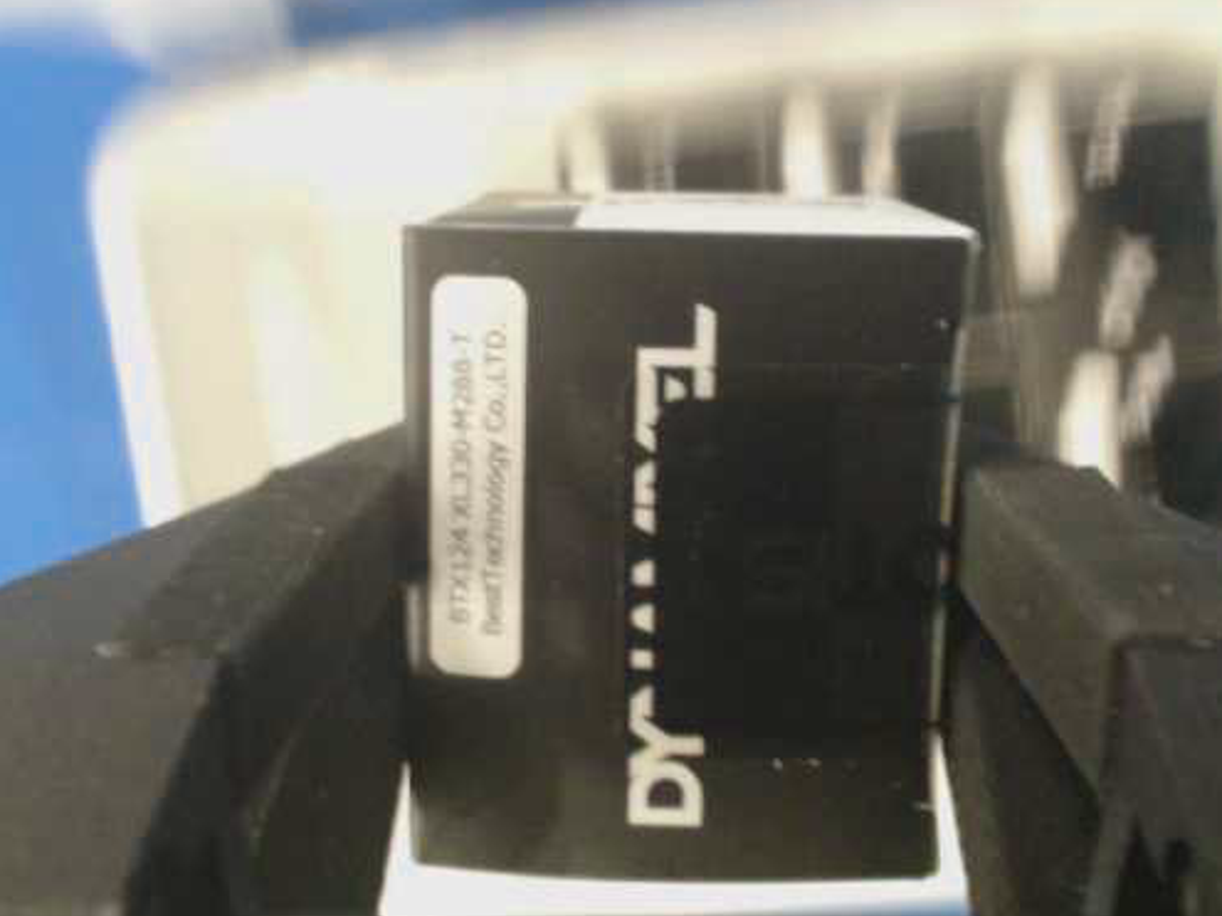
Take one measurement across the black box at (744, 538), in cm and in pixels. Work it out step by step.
Actual size ≈ 4.4 cm
Edges: (420, 532), (943, 542)
Apparent size = √((943 - 420)² + (542 - 532)²) = 523 px
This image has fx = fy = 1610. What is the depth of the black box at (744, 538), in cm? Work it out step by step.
Distance = focal length × actual size / apparent size = 1610 × 4.4 / 523 = 13.5 cm
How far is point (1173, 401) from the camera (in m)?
0.352
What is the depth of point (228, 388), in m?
0.403
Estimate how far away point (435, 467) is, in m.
0.137
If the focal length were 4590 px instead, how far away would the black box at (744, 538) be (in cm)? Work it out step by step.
Distance = focal length × actual size / apparent size = 4590 × 4.4 / 523 = 38.6 cm
